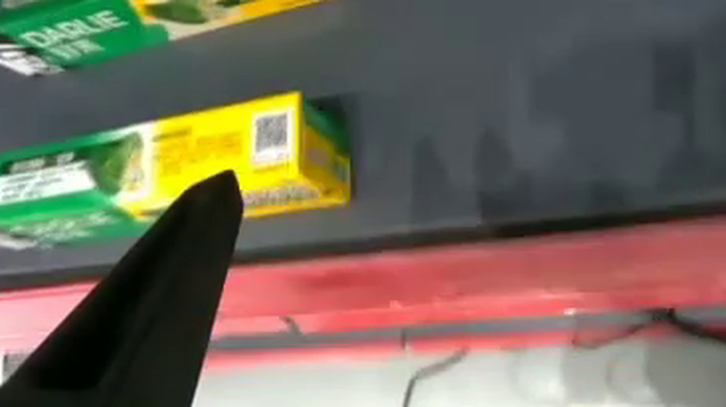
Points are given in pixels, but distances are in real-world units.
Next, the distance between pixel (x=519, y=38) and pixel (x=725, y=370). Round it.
35 inches
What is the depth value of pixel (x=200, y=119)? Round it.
11 inches
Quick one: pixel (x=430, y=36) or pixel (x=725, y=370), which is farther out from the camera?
pixel (x=725, y=370)
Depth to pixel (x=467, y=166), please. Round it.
11 inches
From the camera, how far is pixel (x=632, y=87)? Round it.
10 inches
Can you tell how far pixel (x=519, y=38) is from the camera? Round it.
11 inches
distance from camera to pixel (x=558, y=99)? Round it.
10 inches
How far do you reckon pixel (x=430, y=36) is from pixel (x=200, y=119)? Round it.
4 inches
